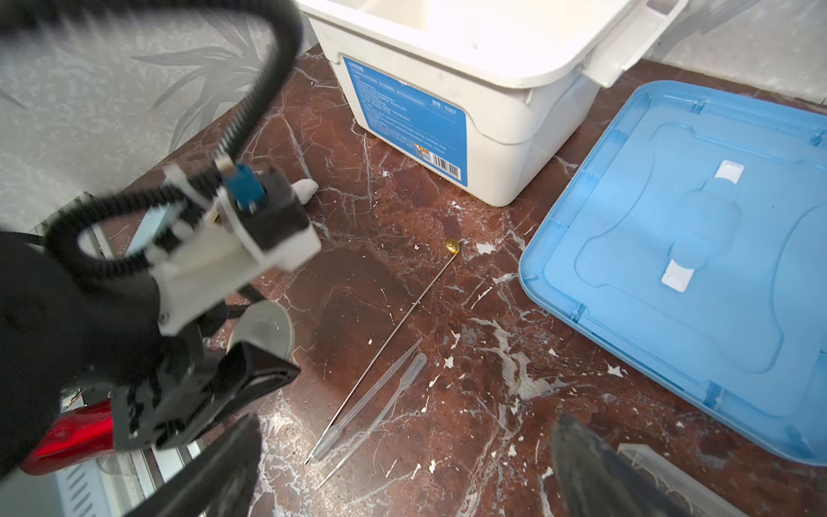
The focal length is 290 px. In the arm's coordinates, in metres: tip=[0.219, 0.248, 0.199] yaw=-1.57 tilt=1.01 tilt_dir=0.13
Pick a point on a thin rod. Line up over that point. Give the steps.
Thin rod: at (394, 331)
Where the gripper would land: (443, 436)
Error right in the picture ≈ -0.043 m
Error up in the picture ≈ 0.090 m
Picture right, in the arm's axes = (cos(yaw), sin(yaw)) = (cos(-1.57), sin(-1.57)) = (0.001, -1.000)
Picture up, in the arm's axes = (-sin(yaw), cos(yaw)) = (1.000, 0.001)
Move = error right × picture right + error up × picture up = -0.043 × (0.001, -1.000) + 0.090 × (1.000, 0.001) = (0.090, 0.043) m
Target = tip + move = (0.219, 0.248) + (0.090, 0.043) = (0.309, 0.291) m
Distance to move = √(0.090² + 0.043²) = 0.100 m
Lined up already (within 0.02 m)? 0.100 ≥ 0.02, so no
